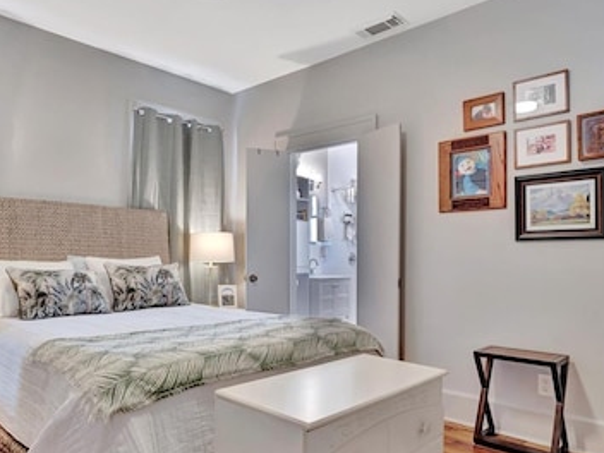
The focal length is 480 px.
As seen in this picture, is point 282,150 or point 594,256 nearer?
point 594,256

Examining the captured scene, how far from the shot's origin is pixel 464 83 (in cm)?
337

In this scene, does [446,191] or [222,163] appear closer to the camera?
[446,191]

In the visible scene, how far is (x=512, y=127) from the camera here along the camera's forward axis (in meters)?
3.15

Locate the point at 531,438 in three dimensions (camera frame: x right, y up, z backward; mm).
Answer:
(1366, -1277, -2893)

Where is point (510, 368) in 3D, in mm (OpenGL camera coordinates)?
(1279, -882, -3003)

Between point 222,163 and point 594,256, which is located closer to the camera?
point 594,256

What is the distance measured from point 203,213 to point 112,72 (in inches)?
56.4

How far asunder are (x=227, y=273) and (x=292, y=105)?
5.61 feet

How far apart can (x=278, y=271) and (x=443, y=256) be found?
1521mm

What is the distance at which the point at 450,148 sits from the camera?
3396mm

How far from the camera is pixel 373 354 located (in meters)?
2.49

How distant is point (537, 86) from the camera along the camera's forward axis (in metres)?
3.06

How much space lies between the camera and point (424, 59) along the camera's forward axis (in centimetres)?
357

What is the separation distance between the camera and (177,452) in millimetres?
1546

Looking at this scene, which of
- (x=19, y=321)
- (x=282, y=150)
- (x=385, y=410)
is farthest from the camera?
(x=282, y=150)

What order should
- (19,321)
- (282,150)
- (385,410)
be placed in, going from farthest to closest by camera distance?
(282,150) > (19,321) > (385,410)

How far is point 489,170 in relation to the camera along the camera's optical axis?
3204mm

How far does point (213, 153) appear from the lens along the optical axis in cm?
471

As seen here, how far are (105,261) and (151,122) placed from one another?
1.42 m

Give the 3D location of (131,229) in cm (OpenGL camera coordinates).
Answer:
(-140, -3, -385)

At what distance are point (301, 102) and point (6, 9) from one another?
2318 mm

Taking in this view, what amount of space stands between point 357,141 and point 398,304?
51.8 inches
